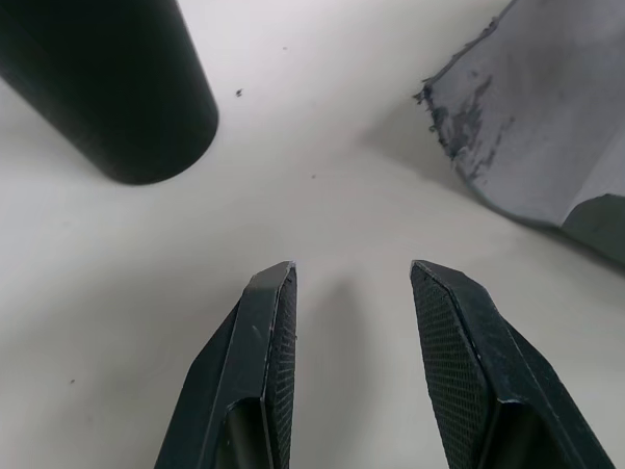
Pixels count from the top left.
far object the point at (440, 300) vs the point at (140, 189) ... The point at (140, 189).
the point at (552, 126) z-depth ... 5.7 inches.
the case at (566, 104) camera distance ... 5.8 inches.
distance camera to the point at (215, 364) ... 2.6 inches.
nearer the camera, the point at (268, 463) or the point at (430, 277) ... The point at (268, 463).
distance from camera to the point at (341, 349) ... 4.2 inches.
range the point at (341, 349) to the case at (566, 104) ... 4.8 inches.
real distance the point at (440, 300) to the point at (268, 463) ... 1.7 inches.
